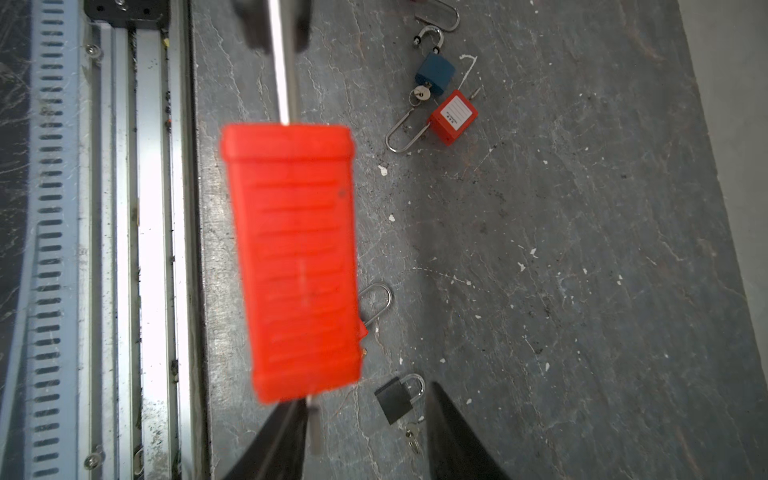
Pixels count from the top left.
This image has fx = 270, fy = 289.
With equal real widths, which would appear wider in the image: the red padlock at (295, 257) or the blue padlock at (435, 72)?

the red padlock

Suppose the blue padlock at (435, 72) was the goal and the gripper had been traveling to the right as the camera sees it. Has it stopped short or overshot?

stopped short

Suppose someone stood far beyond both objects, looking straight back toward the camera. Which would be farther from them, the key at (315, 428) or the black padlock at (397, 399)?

the key

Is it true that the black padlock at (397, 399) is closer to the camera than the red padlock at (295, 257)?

no

